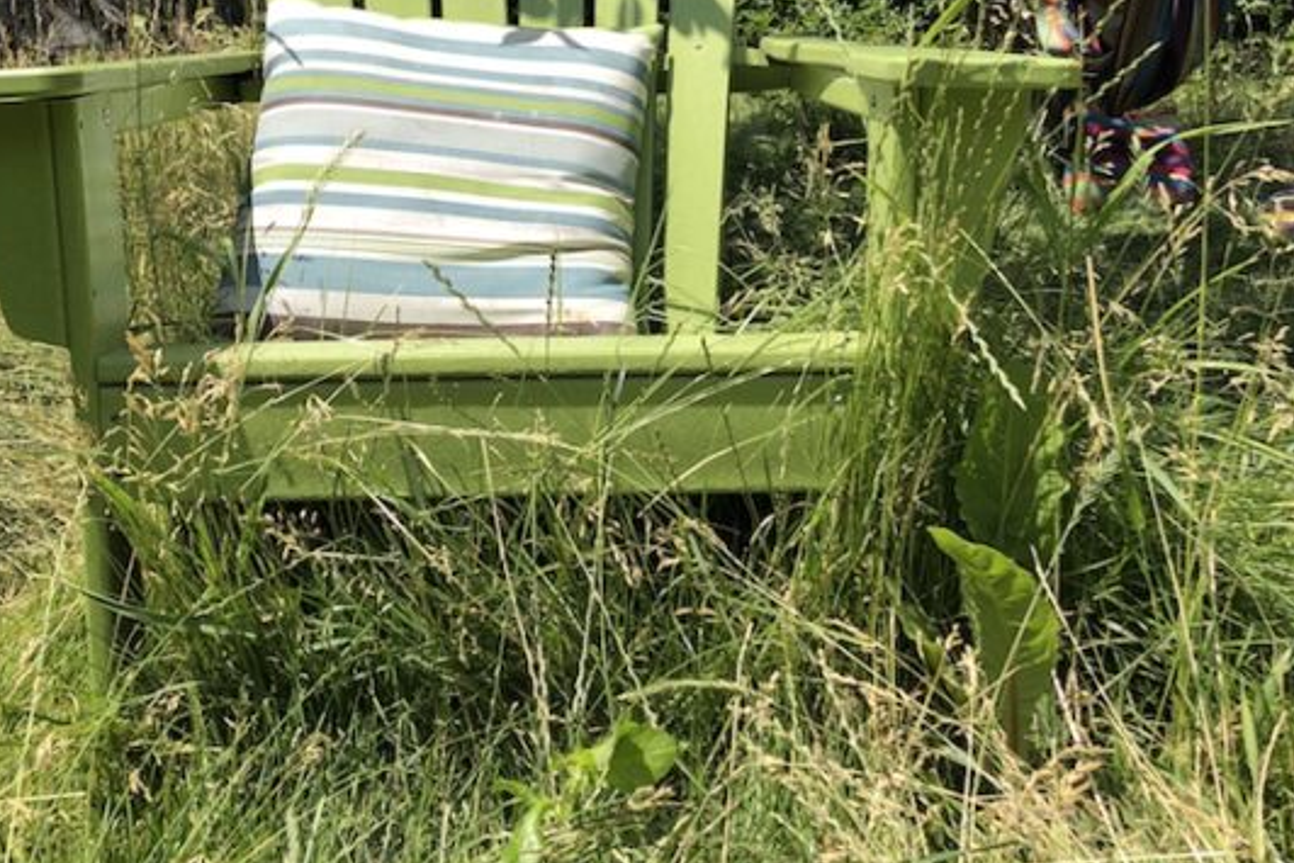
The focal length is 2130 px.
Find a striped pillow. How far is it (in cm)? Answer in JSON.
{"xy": [443, 178], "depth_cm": 218.5}
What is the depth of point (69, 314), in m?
1.816
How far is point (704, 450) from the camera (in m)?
1.812
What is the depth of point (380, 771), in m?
1.749
